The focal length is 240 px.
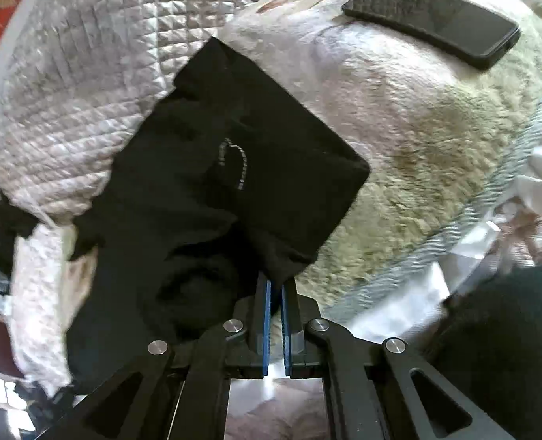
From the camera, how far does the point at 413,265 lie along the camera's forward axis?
0.100m

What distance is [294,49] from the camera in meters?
0.192

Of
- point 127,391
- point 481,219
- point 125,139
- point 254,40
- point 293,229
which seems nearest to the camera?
point 127,391

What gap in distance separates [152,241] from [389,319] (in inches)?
8.03

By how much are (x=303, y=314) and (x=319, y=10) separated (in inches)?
11.51

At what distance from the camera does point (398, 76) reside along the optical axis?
11.3 centimetres

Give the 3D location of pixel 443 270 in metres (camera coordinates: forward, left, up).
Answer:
(0.095, -0.084, -0.025)

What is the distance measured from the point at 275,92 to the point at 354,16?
0.369ft

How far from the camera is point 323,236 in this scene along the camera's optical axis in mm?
126

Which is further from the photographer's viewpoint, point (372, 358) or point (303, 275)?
point (303, 275)

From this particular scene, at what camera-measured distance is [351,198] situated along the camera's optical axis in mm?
125

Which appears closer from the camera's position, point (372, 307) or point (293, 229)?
point (372, 307)

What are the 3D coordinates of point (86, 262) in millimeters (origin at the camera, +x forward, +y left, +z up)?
(386, 379, -88)

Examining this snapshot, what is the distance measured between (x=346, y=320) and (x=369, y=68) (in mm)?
153

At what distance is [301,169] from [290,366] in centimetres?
10.5

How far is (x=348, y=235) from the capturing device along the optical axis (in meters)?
0.119

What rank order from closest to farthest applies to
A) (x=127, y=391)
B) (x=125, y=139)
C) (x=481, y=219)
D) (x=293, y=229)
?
(x=127, y=391)
(x=481, y=219)
(x=293, y=229)
(x=125, y=139)

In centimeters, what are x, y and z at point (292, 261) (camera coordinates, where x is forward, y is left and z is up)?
(12.6, -1.1, -2.2)

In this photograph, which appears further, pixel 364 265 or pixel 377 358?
pixel 364 265

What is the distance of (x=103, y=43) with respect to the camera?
0.969 ft

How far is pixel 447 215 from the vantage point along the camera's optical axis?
0.301ft

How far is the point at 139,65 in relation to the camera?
1.178ft

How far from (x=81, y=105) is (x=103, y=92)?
0.070 metres
